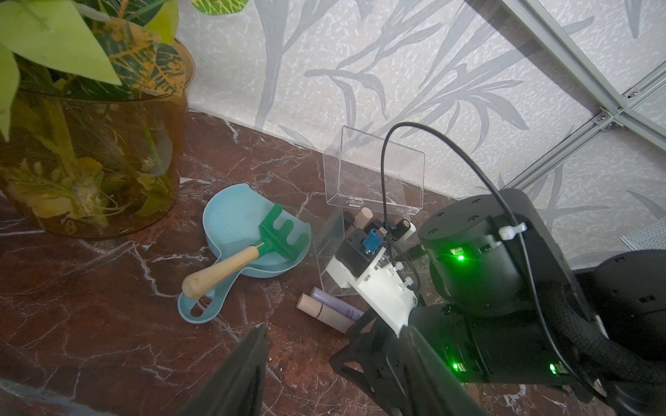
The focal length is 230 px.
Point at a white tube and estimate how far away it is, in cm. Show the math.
Position in the image: (308, 305)
Edges: (299, 299), (348, 327)
Span in the image = √((348 - 299)² + (327 - 299)²) = 56 px
Real span ≈ 7.4 cm
Distance = focal length · real span / span in the image = 230 · 7.4 / 56 = 30.4 cm
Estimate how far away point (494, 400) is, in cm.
35.8
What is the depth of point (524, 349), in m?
0.150
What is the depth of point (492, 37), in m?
0.468
